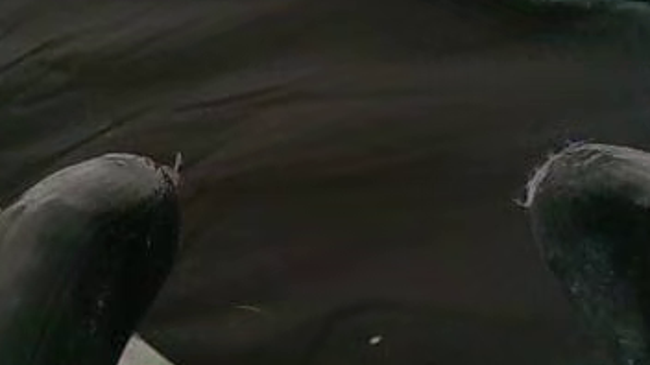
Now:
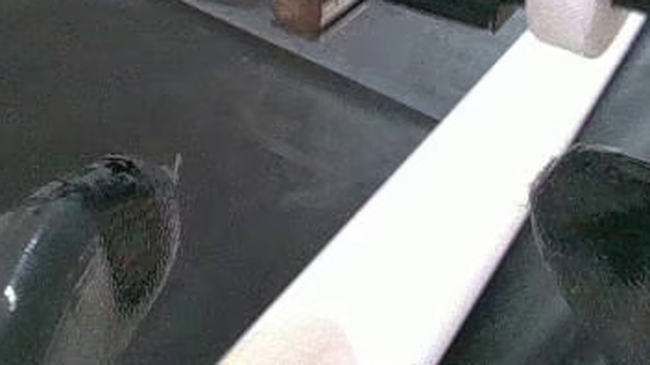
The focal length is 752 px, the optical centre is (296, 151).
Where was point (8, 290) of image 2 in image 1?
on the gripper
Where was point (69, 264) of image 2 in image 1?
on the gripper
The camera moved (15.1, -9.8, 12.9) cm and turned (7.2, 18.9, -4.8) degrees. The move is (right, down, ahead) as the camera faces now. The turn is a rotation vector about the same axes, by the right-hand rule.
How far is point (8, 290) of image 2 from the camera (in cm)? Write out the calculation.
In image 1: it moves with the camera, so can't triangulate
Depth by eye ≈ 6.5 cm
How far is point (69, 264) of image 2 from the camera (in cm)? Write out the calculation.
In image 1: it moves with the camera, so can't triangulate
Depth by eye ≈ 7.1 cm
